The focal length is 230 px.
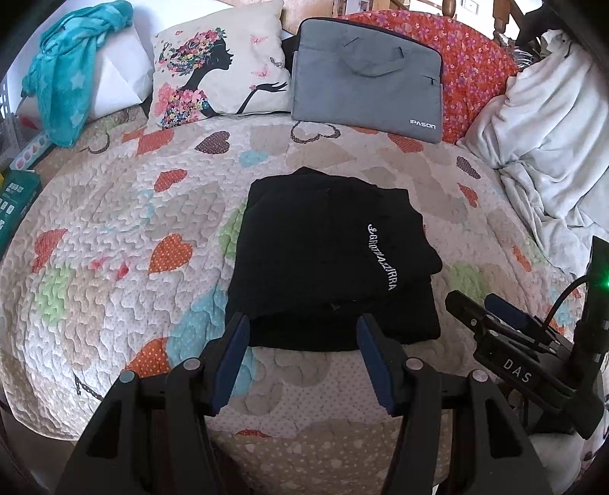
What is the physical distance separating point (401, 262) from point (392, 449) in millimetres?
172

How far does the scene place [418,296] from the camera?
20.3 centimetres

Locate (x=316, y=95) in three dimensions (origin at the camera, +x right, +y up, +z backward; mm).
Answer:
(29, 358, -430)

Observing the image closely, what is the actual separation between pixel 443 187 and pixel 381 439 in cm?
40.4

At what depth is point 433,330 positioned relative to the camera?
0.608ft

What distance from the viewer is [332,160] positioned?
36.4 centimetres

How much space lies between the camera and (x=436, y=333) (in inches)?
7.28

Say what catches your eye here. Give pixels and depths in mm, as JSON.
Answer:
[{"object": "pants", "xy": [327, 259], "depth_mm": 179}, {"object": "laptop bag", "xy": [365, 95], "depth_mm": 429}, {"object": "quilt", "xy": [114, 236], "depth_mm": 247}]

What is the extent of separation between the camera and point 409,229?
20.8 centimetres

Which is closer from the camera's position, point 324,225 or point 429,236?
point 324,225

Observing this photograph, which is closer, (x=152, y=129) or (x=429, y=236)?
(x=429, y=236)

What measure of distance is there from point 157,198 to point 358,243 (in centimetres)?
29.9

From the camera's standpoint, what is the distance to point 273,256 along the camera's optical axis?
0.598 feet

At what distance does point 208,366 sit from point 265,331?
0.112m

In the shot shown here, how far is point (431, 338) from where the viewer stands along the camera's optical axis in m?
0.186

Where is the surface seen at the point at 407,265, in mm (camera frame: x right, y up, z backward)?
(87, -8, -182)

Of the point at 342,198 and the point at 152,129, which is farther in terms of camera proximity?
the point at 152,129

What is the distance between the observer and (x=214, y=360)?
0.247 feet
